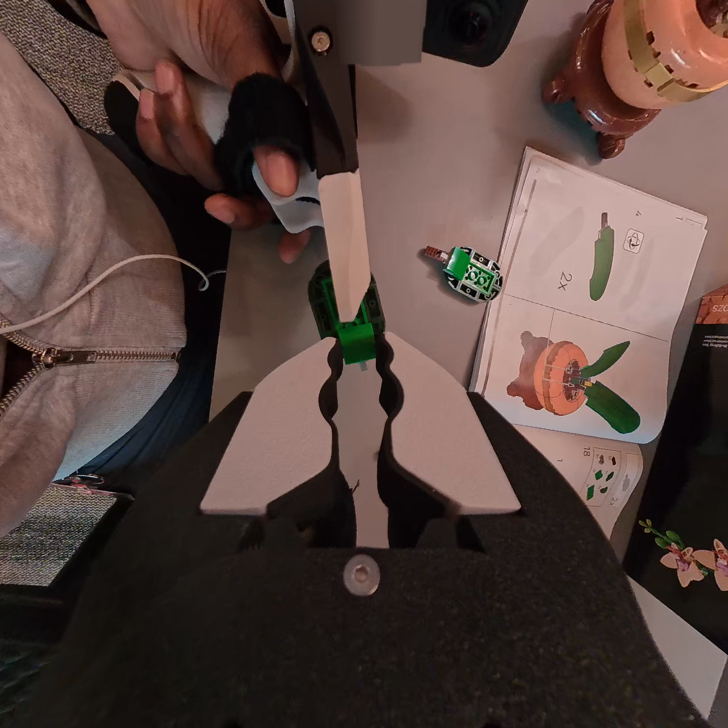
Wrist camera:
Who is nearer to the camera, the spot at (146, 473) or the spot at (444, 273)?
[a] the spot at (444, 273)
[b] the spot at (146, 473)
Answer: [a] the spot at (444, 273)
How far away does the spot at (16, 671) sit from the point where this was shot?
[a] 24 millimetres
[b] 235 millimetres
[c] 110 millimetres
[d] 51 millimetres
Answer: [b] 235 millimetres
Say the depth of the spot at (518, 495).
[a] 97 millimetres
[b] 44 millimetres
[c] 30 millimetres
[d] 65 millimetres
Answer: [d] 65 millimetres
the spot at (43, 388) or the spot at (135, 551) nearer to camera
[a] the spot at (135, 551)
[b] the spot at (43, 388)
Answer: [a] the spot at (135, 551)
distance from camera to the spot at (586, 58)?
[a] 191 millimetres
[b] 110 millimetres
Answer: [a] 191 millimetres
Between the spot at (586, 58) and the spot at (444, 273), what's the distance?
[a] 410 millimetres
[b] 250 millimetres
[c] 674 millimetres
[d] 152 millimetres
Answer: [d] 152 millimetres
